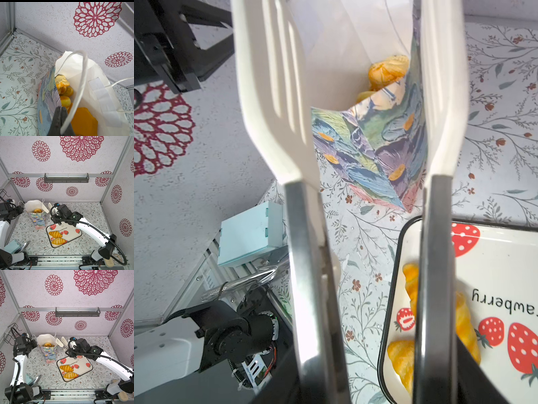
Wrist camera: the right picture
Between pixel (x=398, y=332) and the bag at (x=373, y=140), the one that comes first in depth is the bag at (x=373, y=140).
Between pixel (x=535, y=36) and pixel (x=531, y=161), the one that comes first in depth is pixel (x=531, y=161).
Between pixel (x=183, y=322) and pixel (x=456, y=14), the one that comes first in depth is pixel (x=456, y=14).
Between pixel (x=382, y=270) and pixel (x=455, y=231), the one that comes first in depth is pixel (x=455, y=231).
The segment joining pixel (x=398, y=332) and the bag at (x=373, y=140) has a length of twenty-nine centimetres.
